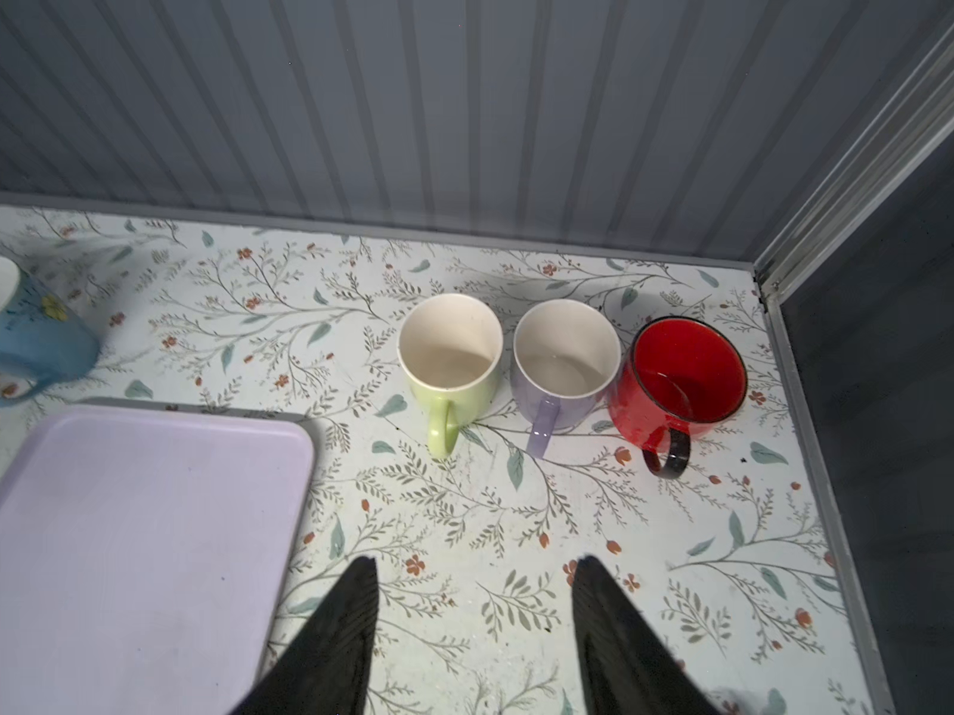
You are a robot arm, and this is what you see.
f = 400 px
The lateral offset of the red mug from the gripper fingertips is 20.0 centimetres right.
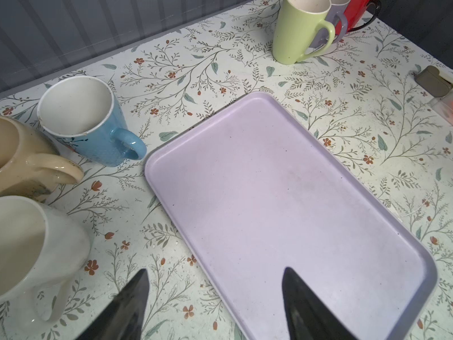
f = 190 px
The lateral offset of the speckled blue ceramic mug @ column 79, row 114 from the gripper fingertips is 18.3 centimetres left.
